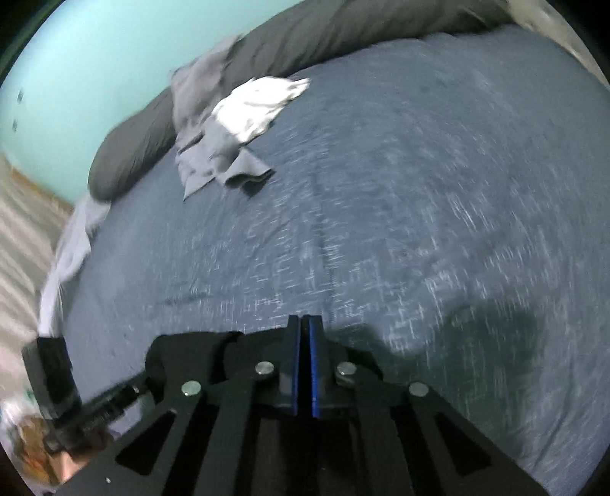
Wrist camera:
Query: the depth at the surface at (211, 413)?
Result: It's roughly 6.1 cm from the lens.
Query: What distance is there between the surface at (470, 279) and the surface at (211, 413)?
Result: The distance is about 16.9 cm.
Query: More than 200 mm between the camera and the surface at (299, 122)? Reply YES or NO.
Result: YES
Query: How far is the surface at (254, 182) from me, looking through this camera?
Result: It's 30.7 cm away.
